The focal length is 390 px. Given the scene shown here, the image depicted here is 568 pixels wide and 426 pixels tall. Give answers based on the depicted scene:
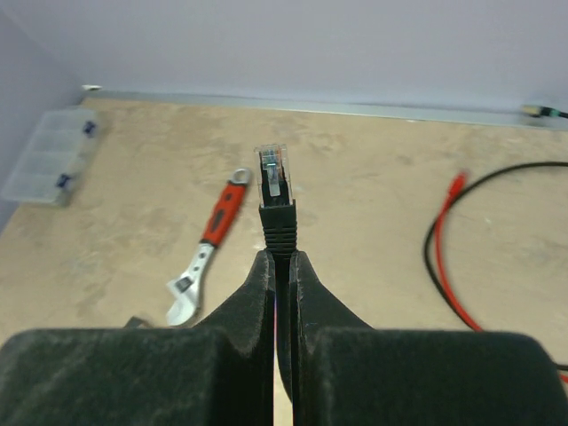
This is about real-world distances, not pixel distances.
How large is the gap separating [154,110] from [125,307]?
386 mm

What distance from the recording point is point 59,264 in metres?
0.652

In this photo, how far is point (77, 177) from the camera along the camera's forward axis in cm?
72.4

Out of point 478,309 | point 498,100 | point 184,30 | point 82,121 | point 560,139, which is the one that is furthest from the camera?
point 82,121

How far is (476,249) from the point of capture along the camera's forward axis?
18.02 inches

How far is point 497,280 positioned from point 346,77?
0.355 meters

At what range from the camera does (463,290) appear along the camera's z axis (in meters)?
0.442

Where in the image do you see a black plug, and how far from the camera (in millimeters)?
[275,191], 137 millimeters

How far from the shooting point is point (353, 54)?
544mm

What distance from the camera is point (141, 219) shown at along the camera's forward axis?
640 millimetres

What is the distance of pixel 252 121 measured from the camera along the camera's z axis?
66.2 cm

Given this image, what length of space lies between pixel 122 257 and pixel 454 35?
568mm

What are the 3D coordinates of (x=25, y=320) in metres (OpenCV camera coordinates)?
(-0.421, 0.176, 0.622)

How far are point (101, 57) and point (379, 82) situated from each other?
1.774ft

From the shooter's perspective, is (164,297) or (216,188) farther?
(216,188)

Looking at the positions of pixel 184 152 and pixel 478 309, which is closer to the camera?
pixel 478 309

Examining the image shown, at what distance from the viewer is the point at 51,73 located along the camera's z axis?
81.9 centimetres

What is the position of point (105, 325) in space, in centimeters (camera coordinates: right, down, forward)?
(-26.7, 16.8, 57.1)
